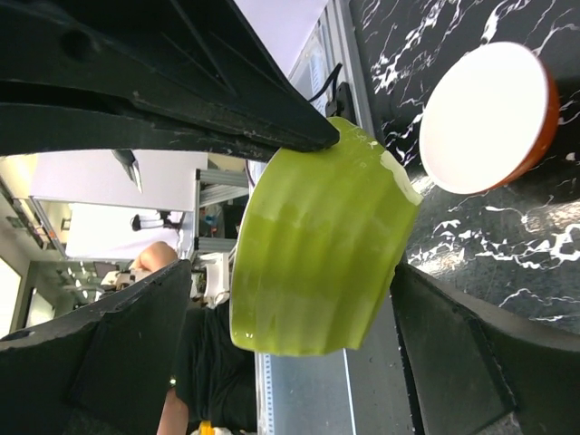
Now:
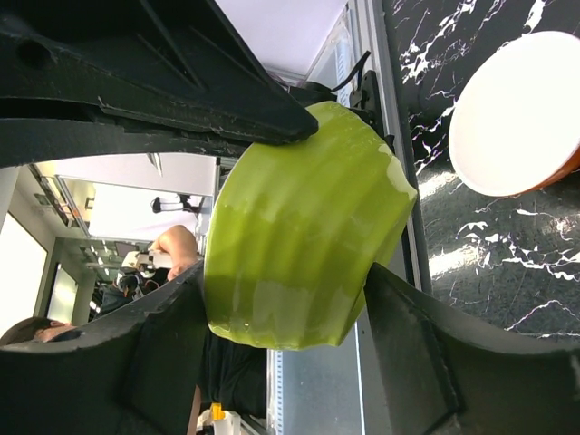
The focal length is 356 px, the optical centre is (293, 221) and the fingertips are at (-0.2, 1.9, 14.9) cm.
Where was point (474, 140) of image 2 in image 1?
[443, 144]
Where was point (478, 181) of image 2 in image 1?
[450, 181]
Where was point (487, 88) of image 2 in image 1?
[451, 94]
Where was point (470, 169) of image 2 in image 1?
[441, 170]
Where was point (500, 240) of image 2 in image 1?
[472, 236]
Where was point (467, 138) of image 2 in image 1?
[437, 141]
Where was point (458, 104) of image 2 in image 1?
[426, 111]
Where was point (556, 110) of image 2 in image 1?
[515, 112]
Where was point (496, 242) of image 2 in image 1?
[468, 238]
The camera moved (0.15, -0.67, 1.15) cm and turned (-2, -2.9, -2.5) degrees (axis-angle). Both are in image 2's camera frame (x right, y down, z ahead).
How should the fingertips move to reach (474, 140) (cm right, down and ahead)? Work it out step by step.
In image 1: (443, 144)
Lens distortion: small
Corrected for the turn = (443, 144) rotated by (2, 2.9, 2.5) degrees = (470, 136)
Parallax in x = 470 - 474 = -4 px, too small to triangulate
Depth by eye: about 30.5 cm
Right of the camera = (x - centre x) * depth / focal length = (474 - 293) * 30.5 / 356 = 15.5 cm
Down from the camera = (y - centre y) * depth / focal length = (140 - 221) * 30.5 / 356 = -6.9 cm
Offset = (right, down, depth) - fingertips = (15.5, -6.9, 30.5) - (-0.2, 1.9, 14.9) = (15.7, -8.8, 15.6) cm
Between the fingers? no
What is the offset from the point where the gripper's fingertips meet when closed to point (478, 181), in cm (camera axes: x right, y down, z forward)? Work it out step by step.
In image 1: (450, 181)
Lens distortion: small
Corrected for the turn = (450, 181) rotated by (2, 2.9, 2.5) degrees = (475, 175)
Parallax in y = 175 - 181 = -6 px, too small to triangulate
Depth by eye: about 28.3 cm
Right of the camera: about 14.9 cm
Down from the camera: about -3.2 cm
Offset = (right, down, depth) - fingertips = (14.9, -3.2, 28.3) - (-0.2, 1.9, 14.9) = (15.1, -5.1, 13.4) cm
Between the fingers? no
